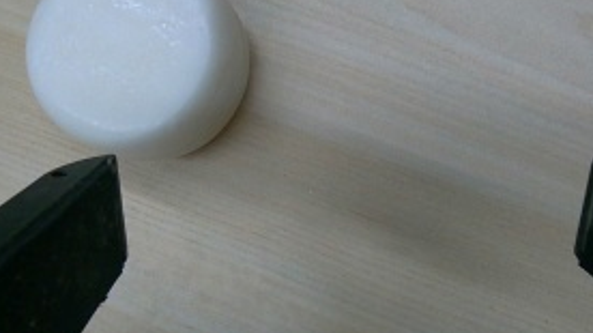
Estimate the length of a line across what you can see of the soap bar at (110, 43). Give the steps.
Physical span ≈ 7.0 cm
Endpoints: (32, 17), (246, 88)
Span in pixels = √((246 - 32)² + (88 - 17)²) = 225 px
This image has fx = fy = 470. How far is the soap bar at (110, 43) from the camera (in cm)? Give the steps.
Distance = focal length × physical span / span in pixels = 470 × 7.0 / 225 = 14.6 cm
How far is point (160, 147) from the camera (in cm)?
14.3
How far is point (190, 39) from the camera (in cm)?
13.9
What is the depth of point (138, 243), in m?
0.170
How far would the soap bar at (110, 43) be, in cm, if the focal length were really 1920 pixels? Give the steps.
Distance = focal length × physical span / span in pixels = 1920 × 7.0 / 225 = 59.7 cm
